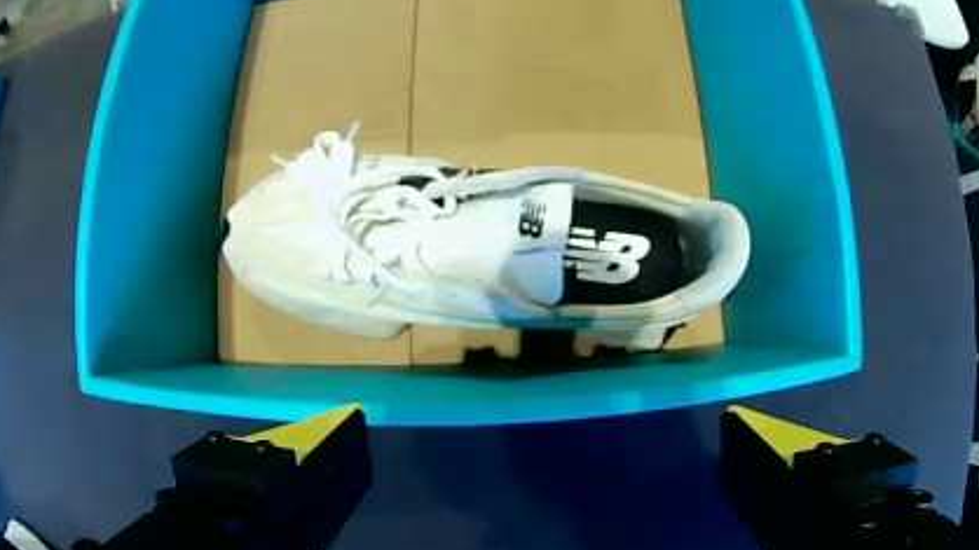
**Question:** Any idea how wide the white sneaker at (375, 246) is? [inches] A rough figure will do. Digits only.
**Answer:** 3

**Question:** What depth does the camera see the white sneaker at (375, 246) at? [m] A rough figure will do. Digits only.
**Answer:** 0.22

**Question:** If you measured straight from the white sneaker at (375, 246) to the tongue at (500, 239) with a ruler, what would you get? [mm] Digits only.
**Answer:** 62

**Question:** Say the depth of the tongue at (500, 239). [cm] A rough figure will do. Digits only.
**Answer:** 21

